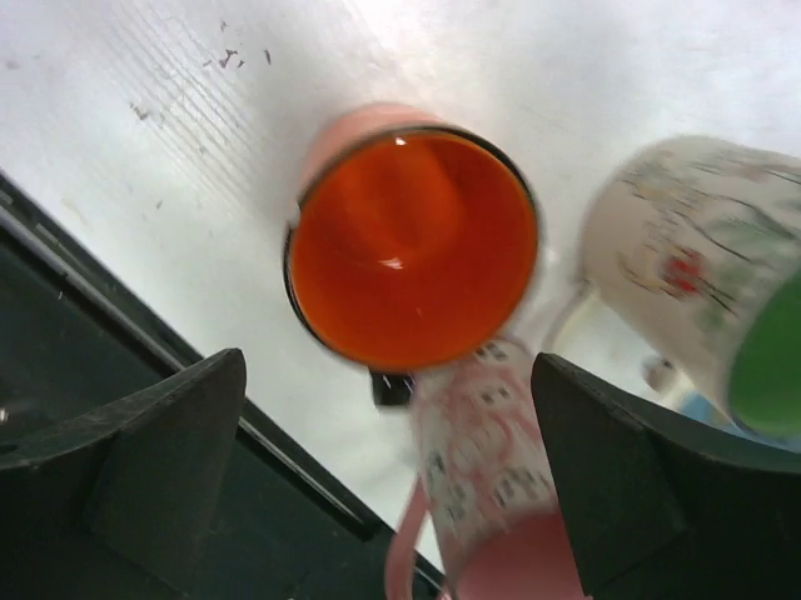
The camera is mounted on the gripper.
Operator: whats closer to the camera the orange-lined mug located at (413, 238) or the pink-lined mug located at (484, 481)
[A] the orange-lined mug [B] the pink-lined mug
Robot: [B] the pink-lined mug
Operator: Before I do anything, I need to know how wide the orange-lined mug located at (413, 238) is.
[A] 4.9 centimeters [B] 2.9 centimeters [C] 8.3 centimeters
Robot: [C] 8.3 centimeters
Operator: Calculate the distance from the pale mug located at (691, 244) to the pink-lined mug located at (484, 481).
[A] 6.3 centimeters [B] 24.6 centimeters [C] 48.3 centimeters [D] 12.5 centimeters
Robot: [D] 12.5 centimeters
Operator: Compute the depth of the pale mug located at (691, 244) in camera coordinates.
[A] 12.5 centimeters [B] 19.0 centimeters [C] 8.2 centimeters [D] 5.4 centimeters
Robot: [B] 19.0 centimeters
